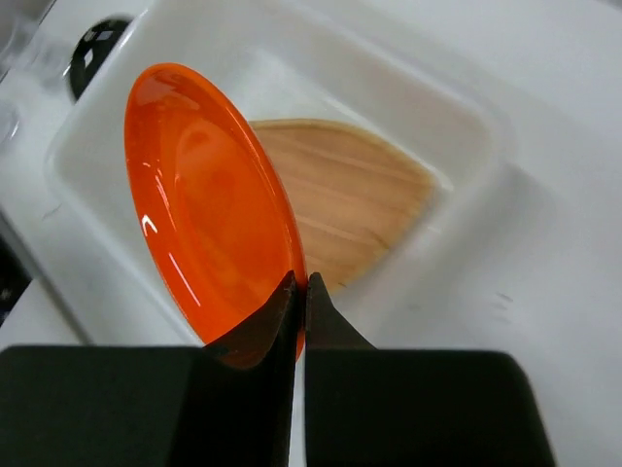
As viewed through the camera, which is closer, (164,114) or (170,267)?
(164,114)

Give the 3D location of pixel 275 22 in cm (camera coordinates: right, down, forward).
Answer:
(-4.8, -22.6, 41.2)

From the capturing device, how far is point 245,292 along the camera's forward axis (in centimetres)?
19.4

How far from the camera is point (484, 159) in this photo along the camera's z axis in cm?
28.5

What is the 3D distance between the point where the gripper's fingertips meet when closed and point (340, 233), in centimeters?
26.4

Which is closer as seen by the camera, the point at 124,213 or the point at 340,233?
the point at 340,233

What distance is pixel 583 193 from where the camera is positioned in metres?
0.373

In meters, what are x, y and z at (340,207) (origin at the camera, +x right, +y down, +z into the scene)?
(0.023, -0.025, 0.418)

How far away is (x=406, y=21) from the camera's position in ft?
1.457

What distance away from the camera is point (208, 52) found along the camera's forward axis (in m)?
0.469

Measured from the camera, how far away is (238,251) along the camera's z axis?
0.624 ft

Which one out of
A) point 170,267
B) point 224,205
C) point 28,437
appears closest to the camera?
point 28,437

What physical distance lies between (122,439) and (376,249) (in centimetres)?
36.7

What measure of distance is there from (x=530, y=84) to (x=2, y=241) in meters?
0.764

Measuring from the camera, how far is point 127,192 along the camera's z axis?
448mm

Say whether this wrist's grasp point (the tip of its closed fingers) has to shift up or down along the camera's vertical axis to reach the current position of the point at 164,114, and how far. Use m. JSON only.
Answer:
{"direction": "up", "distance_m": 0.078}

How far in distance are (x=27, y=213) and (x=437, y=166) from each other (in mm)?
622

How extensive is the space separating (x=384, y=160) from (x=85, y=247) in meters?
0.450

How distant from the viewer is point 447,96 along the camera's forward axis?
0.298 metres

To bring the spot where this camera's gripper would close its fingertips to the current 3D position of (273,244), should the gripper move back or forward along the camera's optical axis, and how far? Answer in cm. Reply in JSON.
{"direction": "forward", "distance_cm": 2.2}

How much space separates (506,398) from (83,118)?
0.491 metres

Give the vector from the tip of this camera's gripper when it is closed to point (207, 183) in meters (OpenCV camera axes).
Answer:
(-0.051, -0.043, 0.043)

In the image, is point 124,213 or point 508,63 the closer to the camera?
point 508,63

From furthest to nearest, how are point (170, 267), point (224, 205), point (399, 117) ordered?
point (399, 117) > point (170, 267) > point (224, 205)

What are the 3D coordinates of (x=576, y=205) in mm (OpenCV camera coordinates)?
(254, -25, 373)

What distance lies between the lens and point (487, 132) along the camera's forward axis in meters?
0.285

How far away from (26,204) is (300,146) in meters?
0.478
